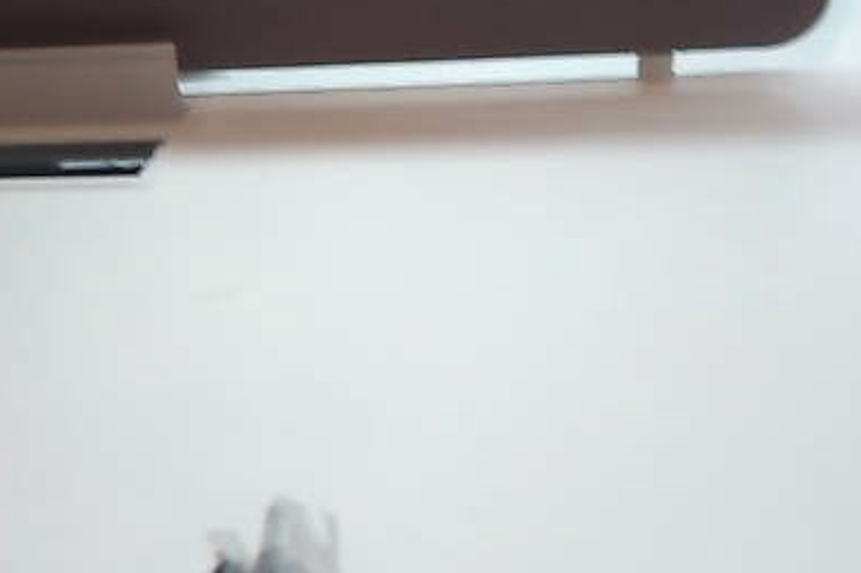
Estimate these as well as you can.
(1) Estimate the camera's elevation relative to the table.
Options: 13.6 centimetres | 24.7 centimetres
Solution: 24.7 centimetres
